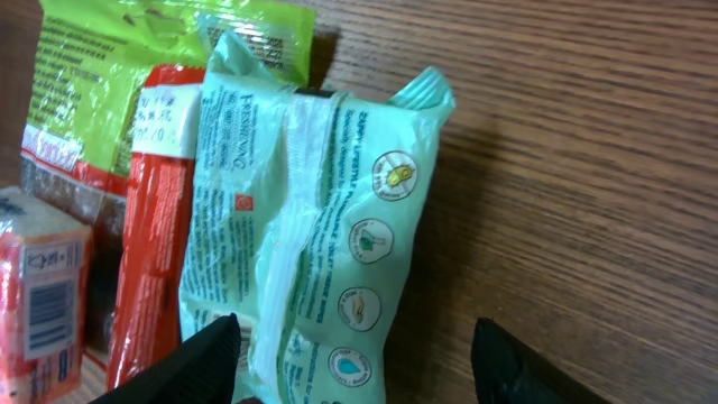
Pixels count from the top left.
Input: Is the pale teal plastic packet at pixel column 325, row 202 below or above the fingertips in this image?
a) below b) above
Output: b
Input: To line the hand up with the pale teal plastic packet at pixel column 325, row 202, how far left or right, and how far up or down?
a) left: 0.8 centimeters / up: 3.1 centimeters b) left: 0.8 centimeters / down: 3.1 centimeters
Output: a
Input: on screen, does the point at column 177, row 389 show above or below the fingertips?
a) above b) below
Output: b
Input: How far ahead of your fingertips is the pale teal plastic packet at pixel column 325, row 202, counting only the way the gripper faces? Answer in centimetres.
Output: 1.5 centimeters
